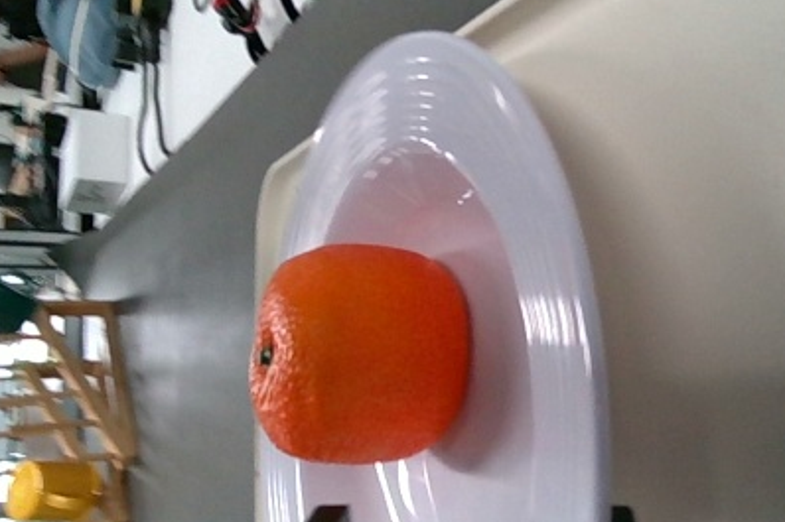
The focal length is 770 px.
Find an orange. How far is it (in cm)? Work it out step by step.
Position in the image: (363, 353)
Endpoints: (253, 354), (472, 354)
Apparent size = 472 - 253 = 219 px
Real size ≈ 6.5 cm
Depth = focal length · real size / apparent size = 770 · 6.5 / 219 = 22.9 cm
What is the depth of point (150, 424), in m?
0.744
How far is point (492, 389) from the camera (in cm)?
22.7
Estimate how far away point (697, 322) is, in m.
0.170
